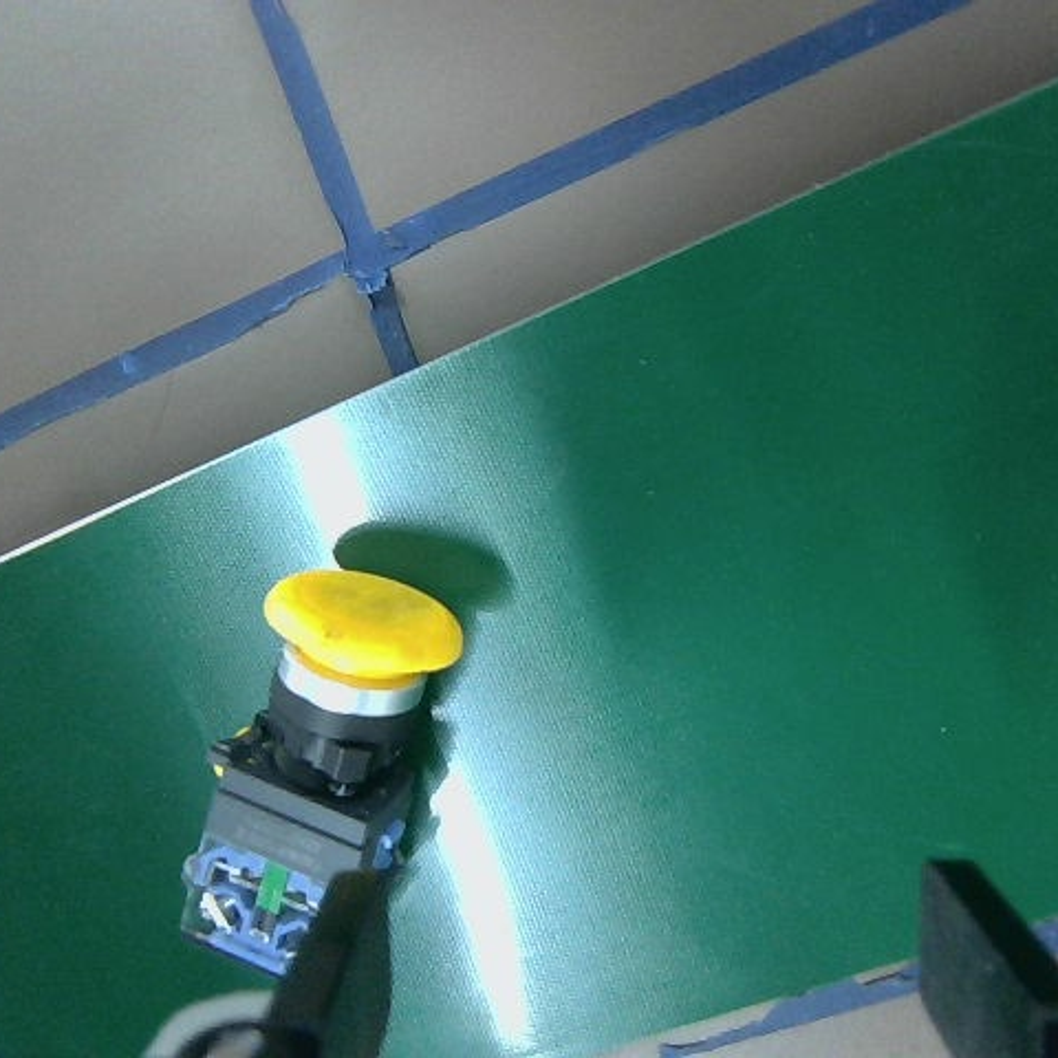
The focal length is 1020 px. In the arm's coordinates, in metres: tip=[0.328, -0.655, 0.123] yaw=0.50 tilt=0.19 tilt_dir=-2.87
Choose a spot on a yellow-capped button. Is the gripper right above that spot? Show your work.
Yellow-capped button: pixel (360, 629)
Spot straight below the gripper: (678, 800)
Gap right in the picture ~ -0.060 m
Gap up in the picture ~ 0.038 m
Picture right, in the arm's axes = (cos(yaw), sin(yaw)) = (cos(0.50), sin(0.50)) = (0.878, 0.479)
Picture up, in the arm's axes = (-sin(yaw), cos(yaw)) = (-0.479, 0.878)
Move = gap right * picture right + gap up * picture up = -0.060 * (0.878, 0.479) + 0.038 * (-0.479, 0.878) = (-0.071, 0.005) m
Goal = tip + move = (0.328, -0.655) + (-0.071, 0.005) = (0.257, -0.650) m
Distance to move = sqrt((-0.071)**2 + 0.005**2) = 0.071 m
Lined up (within 0.02 m)? 0.071 >= 0.02, so no
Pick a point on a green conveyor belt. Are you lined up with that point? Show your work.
Green conveyor belt: pixel (790, 508)
Spot straight below the gripper: (678, 800)
Gap right in the picture ~ 0.024 m
Gap up in the picture ~ 0.060 m
Picture right, in the arm's axes = (cos(yaw), sin(yaw)) = (cos(0.50), sin(0.50)) = (0.878, 0.479)
Picture up, in the arm's axes = (-sin(yaw), cos(yaw)) = (-0.479, 0.878)
Move = gap right * picture right + gap up * picture up = 0.024 * (0.878, 0.479) + 0.060 * (-0.479, 0.878) = (-0.008, 0.064) m
Goal = tip + move = (0.328, -0.655) + (-0.008, 0.064) = (0.320, -0.591) m
Distance to move = sqrt((-0.008)**2 + 0.064**2) = 0.064 m
Lined up (within 0.02 m)? 0.064 >= 0.02, so no
